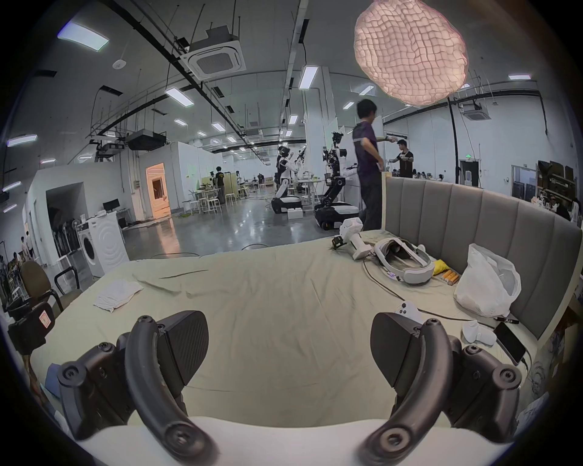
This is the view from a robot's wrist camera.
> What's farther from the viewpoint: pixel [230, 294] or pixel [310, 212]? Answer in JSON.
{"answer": "pixel [310, 212]"}
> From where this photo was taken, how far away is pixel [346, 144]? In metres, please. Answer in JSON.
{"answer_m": 3.58}
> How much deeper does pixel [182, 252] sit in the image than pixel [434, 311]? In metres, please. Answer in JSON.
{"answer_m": 1.90}
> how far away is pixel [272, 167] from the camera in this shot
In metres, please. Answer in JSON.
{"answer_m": 6.70}
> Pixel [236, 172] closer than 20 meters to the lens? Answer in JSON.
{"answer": true}
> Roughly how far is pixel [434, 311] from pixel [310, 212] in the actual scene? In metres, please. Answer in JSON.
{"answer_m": 3.51}
